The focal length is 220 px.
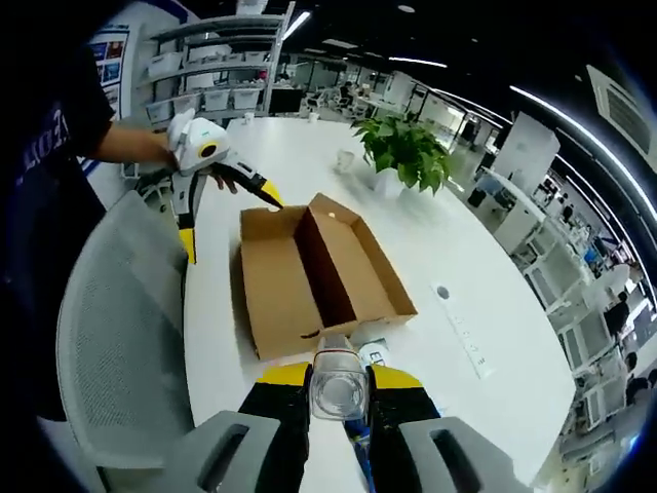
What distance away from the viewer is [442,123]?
15.446 ft

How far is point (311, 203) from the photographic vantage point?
476mm

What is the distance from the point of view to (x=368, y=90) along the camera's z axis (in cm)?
476.8

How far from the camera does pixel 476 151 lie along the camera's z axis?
4387mm

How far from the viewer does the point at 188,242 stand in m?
0.229

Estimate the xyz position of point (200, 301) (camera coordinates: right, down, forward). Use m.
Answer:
(-0.266, 0.071, 0.352)

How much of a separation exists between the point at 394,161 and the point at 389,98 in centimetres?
623.8

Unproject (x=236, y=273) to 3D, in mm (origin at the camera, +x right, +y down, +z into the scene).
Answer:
(-213, 19, 416)

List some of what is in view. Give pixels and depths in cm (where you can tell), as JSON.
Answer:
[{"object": "potted plant", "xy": [406, 155], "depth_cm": 61.6}, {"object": "clear-based white bottle", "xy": [337, 382]}, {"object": "white table", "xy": [482, 308], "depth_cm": 52.6}]

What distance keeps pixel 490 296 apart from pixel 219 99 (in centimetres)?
268.9

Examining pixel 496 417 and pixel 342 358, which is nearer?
pixel 342 358

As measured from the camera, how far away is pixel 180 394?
0.236m

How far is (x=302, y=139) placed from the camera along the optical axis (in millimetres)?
1043

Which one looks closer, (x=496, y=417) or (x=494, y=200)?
(x=496, y=417)

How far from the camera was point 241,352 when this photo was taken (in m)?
0.318

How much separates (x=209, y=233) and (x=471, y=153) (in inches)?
241.26

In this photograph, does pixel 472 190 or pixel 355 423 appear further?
pixel 472 190

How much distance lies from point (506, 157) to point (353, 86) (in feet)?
14.682
